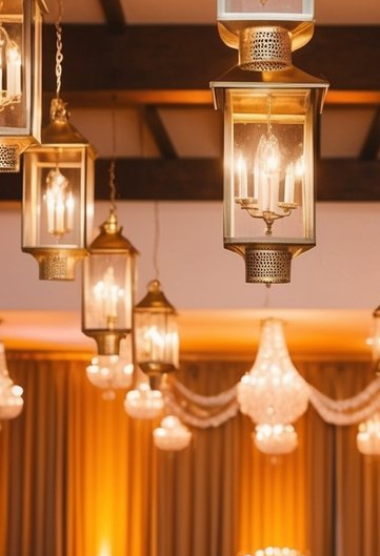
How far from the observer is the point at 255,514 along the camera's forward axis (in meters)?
15.3

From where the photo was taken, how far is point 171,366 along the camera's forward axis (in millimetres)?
8082

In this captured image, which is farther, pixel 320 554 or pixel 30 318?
pixel 320 554

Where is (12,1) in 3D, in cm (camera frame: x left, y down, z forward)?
(52, -80, 391)

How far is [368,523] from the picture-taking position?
15.1m

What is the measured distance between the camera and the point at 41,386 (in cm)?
1560

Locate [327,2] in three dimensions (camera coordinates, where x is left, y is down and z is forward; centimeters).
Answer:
(-91, -180, 867)

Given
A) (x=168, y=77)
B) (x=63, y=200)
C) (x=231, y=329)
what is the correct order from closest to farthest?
(x=63, y=200) → (x=168, y=77) → (x=231, y=329)

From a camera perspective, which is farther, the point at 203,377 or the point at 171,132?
the point at 203,377

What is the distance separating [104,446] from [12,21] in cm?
1197

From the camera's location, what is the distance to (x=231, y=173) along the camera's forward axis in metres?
4.01

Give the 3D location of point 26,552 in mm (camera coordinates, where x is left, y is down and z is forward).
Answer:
(1949, 3268, 15284)

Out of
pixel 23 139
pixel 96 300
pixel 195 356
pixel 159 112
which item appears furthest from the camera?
pixel 195 356

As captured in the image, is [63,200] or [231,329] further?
[231,329]

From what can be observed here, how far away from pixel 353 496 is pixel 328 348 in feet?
6.41

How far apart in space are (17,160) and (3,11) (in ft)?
1.49

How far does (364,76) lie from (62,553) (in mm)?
8483

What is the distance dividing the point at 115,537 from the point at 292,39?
12672 millimetres

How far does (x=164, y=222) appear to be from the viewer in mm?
11162

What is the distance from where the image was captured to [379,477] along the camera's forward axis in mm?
15272

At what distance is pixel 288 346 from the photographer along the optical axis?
47.8 feet

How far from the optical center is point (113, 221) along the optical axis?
6894mm

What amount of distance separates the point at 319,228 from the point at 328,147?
86cm
